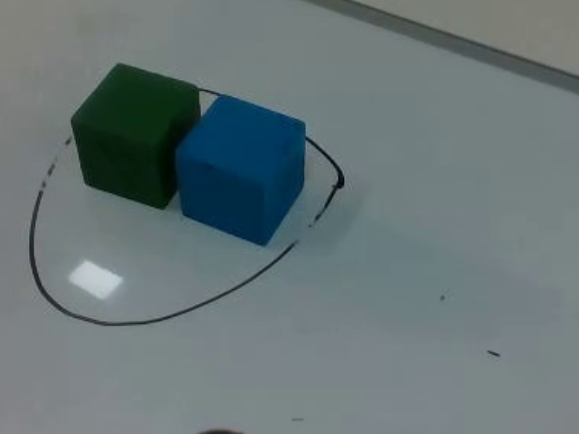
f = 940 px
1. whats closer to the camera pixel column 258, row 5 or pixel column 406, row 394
Pixel column 406, row 394
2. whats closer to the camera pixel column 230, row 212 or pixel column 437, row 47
Pixel column 230, row 212
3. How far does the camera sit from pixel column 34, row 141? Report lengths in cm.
54 centimeters
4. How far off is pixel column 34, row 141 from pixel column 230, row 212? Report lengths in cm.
14 centimeters
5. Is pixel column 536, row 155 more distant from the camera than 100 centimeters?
Nope
